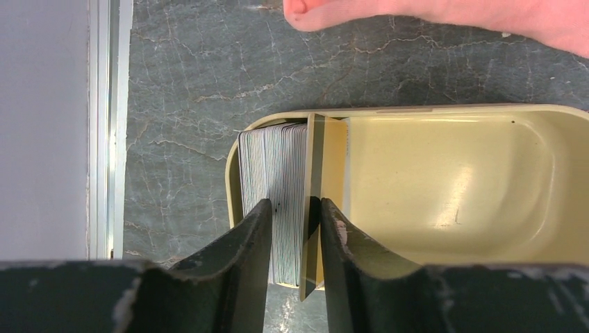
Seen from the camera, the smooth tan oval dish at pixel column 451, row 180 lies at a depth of 18.1 cm.
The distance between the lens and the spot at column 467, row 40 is 16.4 cm.
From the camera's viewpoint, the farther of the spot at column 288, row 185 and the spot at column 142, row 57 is the spot at column 142, row 57.
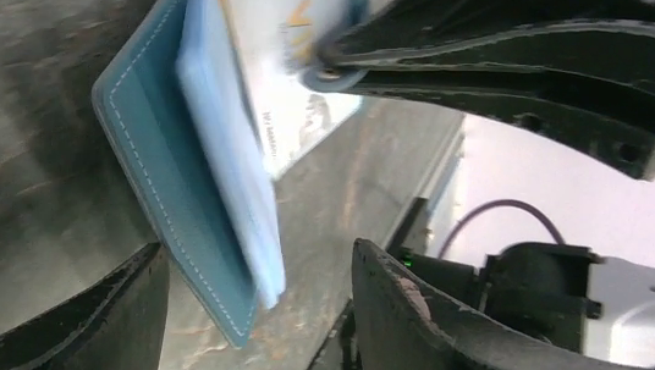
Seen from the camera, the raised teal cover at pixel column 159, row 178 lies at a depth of 13.0 cm.
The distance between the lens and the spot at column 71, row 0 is 12.9 cm.
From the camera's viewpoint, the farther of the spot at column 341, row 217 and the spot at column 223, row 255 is the spot at column 341, row 217.
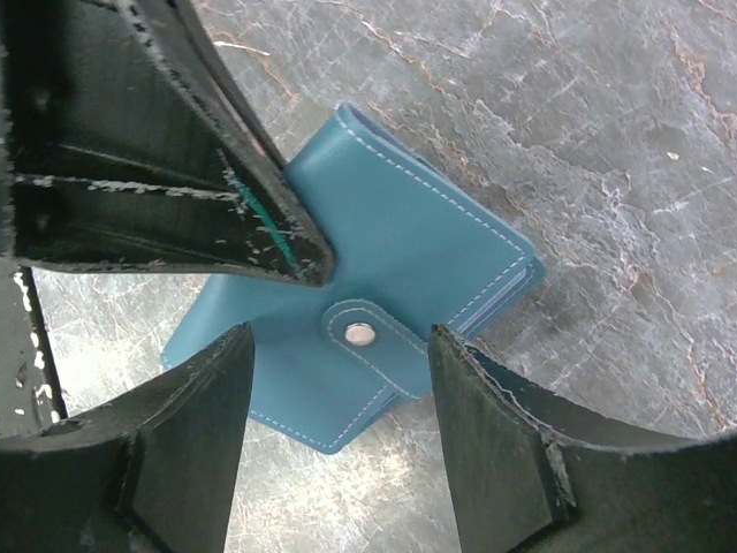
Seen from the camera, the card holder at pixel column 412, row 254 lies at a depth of 14.3 cm.
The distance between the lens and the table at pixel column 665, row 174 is 19.2 cm.
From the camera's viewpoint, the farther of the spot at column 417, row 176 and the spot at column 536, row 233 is the spot at column 536, row 233.
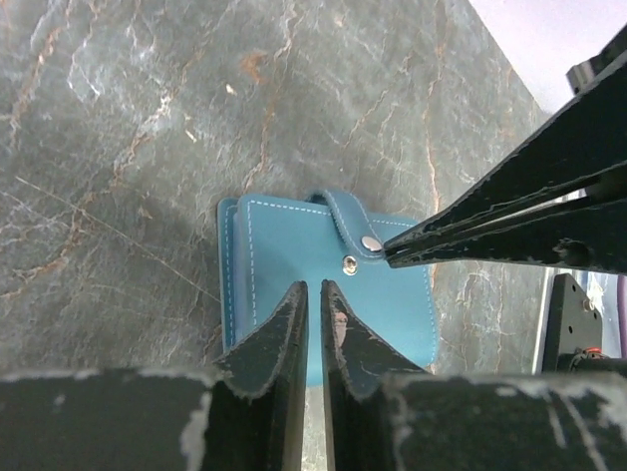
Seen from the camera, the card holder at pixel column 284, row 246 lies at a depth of 16.9 cm.
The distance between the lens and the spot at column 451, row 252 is 14.8 cm.
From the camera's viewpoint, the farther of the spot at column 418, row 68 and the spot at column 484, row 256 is the spot at column 418, row 68.
